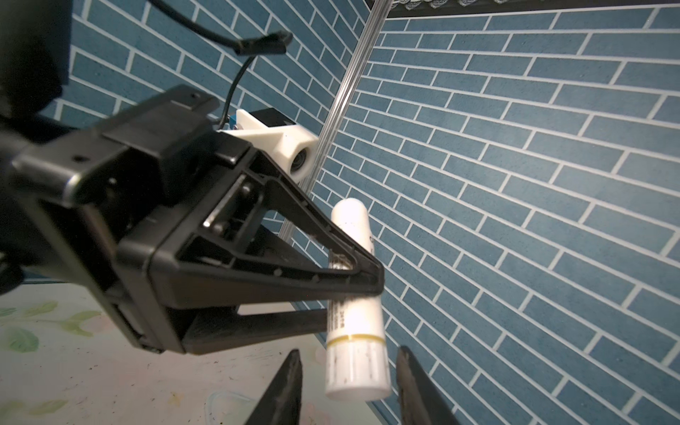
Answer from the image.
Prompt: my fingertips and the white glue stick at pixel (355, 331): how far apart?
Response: 0.013 metres

